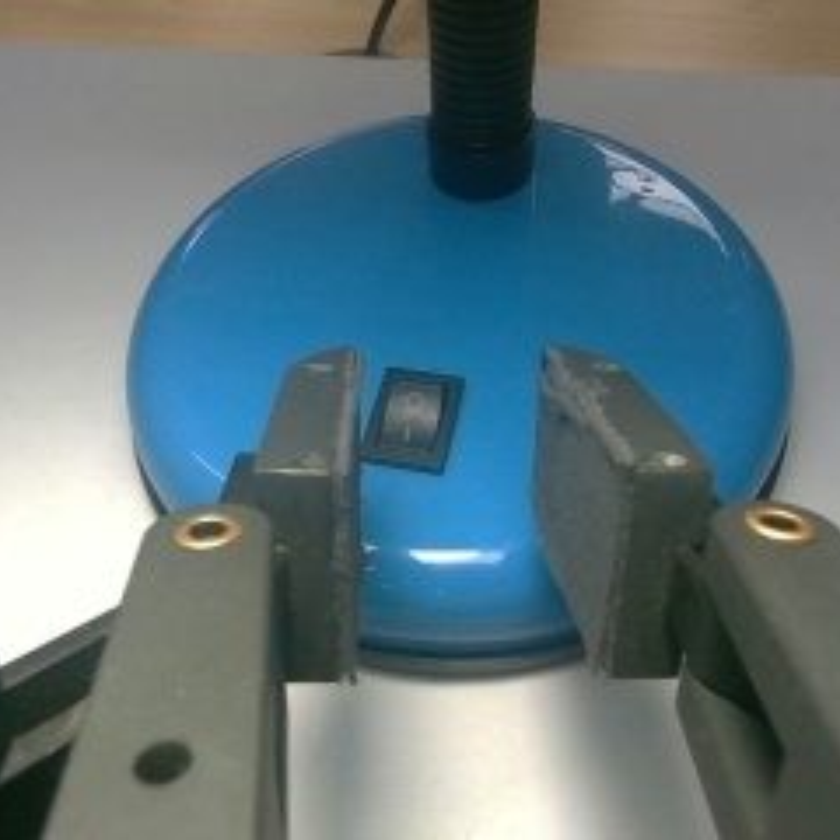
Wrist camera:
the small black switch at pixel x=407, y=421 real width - 1.5 cm
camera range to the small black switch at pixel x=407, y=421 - 13.8 cm
